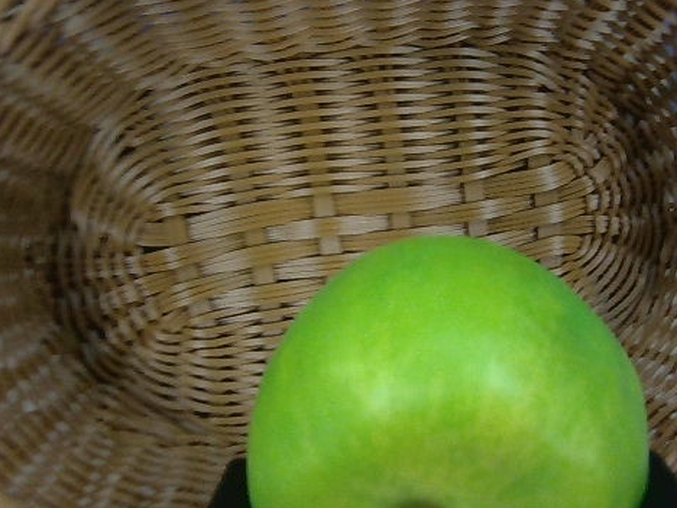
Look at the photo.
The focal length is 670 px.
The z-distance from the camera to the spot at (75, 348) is 288mm.
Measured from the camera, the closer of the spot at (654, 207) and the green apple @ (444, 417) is the green apple @ (444, 417).
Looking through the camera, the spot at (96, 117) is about 278mm away.
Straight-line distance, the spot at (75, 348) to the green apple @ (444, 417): 211mm.
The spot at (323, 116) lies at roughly 291mm from the camera.
